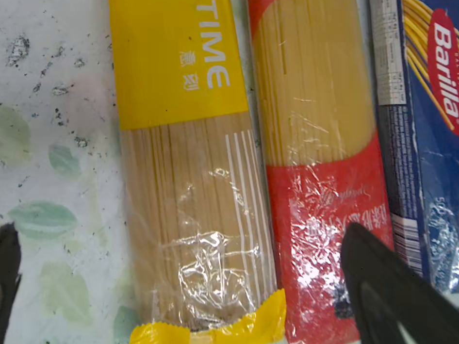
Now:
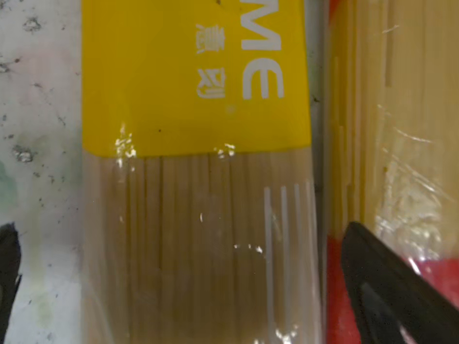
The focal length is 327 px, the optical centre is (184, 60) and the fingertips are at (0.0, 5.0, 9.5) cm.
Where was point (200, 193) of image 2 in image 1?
[191, 141]
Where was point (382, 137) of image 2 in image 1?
[285, 102]
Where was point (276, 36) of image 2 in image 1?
[222, 53]
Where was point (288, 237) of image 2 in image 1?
[241, 160]
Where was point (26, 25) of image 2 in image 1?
[75, 64]
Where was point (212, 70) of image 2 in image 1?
[190, 75]
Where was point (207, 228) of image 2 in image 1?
[197, 160]
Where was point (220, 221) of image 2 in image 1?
[203, 155]
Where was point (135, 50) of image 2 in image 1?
[147, 69]
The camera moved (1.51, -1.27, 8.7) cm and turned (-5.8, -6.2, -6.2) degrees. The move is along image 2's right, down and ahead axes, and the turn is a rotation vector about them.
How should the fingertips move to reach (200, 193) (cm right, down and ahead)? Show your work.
Match in image 1: (191, 141)
Lens distortion: small
Corrected for the turn = (191, 141) rotated by (5.8, 6.2, 6.2) degrees = (219, 109)
Shift in y = 109 - 193 = -84 px
Pixels from centre = 109 - 60 = 49 px
Depth = (focal length * move down - pixels from centre * move ahead) / shift = (327 * (-1.27) - 49 * 8.7) / (-84) = (-415.29 - 426.3) / (-84) = -841.59 / (-84) = 10.0 cm
Right of the camera ~ 0.5 cm
Down from the camera ~ 3.8 cm
Offset = (right, down, depth) - fingertips = (0.5, 3.8, 10.0) - (0.0, 5.0, 9.5) = (0.5, -1.2, 0.5) cm
Between the fingers? maybe
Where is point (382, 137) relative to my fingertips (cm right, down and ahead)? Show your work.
Match in image 1: (285, 102)
Lens distortion: small
Corrected for the turn = (285, 102) rotated by (5.8, 6.2, 6.2) degrees = (320, 83)
Shift in x = 320 - 382 = -62 px
Pixels from centre = 320 - 184 = 136 px
Depth = (focal length * move right - pixels from centre * move ahead) / shift = (327 * 1.51 - 136 * 8.7) / (-62) = (493.77 - 1183.2) / (-62) = -689.43 / (-62) = 11.1 cm
Right of the camera = (x - centre x) * depth / focal length = (382 - 184) * 11.1 / 327 = 6.7 cm
Down from the camera = (y - centre y) * depth / focal length = (137 - 60) * 11.1 / 327 = 2.6 cm
Offset = (right, down, depth) - fingertips = (6.7, 2.6, 11.1) - (0.0, 5.0, 9.5) = (6.7, -2.4, 1.6) cm
Between the fingers? no
